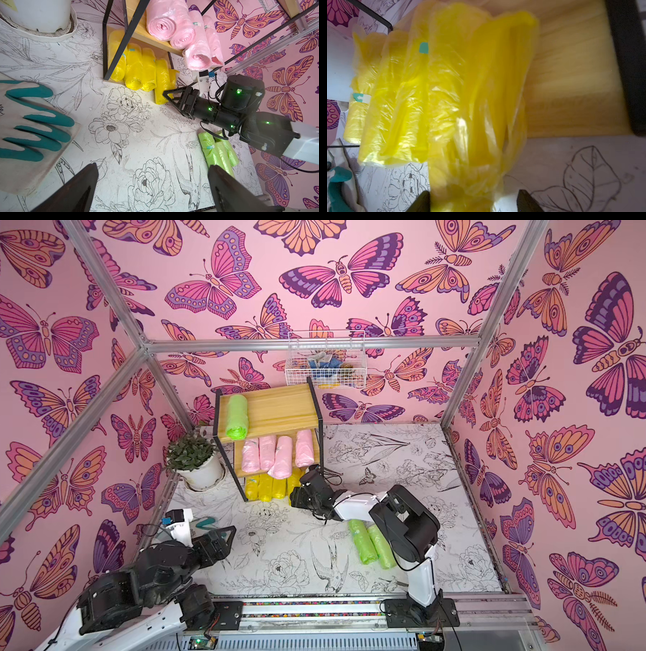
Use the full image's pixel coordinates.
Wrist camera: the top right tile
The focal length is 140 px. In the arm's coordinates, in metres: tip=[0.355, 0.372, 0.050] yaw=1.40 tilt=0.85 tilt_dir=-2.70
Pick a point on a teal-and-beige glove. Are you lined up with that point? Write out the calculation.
Teal-and-beige glove: pixel (339, 191)
Where the gripper would land if it went straight down: (474, 199)
Gap right in the image ≈ -0.324 m
Gap up in the image ≈ -0.045 m, after correcting for the viewing angle (in raw pixels, the point is above the landing spot)
Image right, in the arm's axes = (cos(yaw), sin(yaw)) = (cos(1.40), sin(1.40)) = (0.170, 0.985)
Image up, in the arm's axes = (-sin(yaw), cos(yaw)) = (-0.985, 0.170)
Move = gap right × image right + gap up × image up = -0.324 × (0.170, 0.985) + (-0.045) × (-0.985, 0.170) = (-0.011, -0.327) m
Goal = tip + move = (0.355, 0.372) + (-0.011, -0.327) = (0.344, 0.045) m
Distance to move = √((-0.011)² + (-0.327)²) = 0.327 m
Lined up (within 0.02 m)? 0.327 ≥ 0.02, so no
